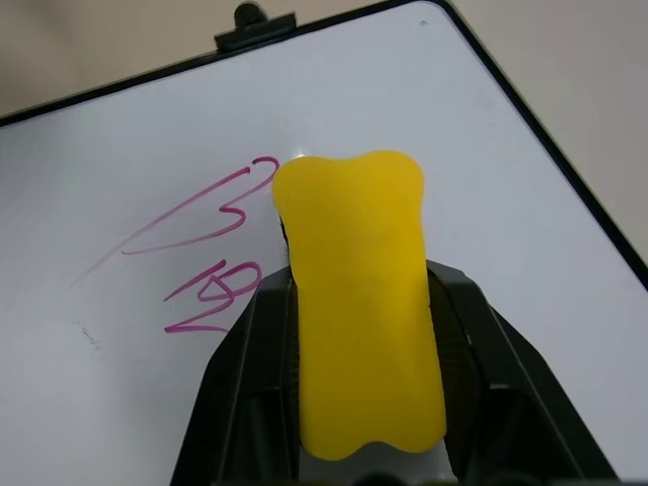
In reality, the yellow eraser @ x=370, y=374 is 2.7cm wide.
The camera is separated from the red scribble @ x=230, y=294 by 11.2cm.
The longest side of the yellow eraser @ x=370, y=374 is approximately 6.1cm.
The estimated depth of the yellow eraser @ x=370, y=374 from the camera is 7.8cm.
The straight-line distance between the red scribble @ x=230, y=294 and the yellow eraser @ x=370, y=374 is 5.0cm.
